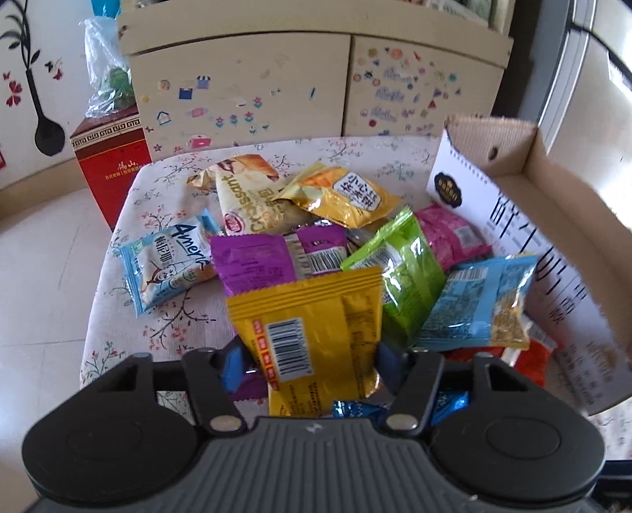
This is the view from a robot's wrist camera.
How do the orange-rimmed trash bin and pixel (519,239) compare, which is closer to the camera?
can't see any orange-rimmed trash bin

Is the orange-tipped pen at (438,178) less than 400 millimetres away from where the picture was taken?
not in view

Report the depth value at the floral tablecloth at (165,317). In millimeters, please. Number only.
189

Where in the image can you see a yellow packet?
(313,329)

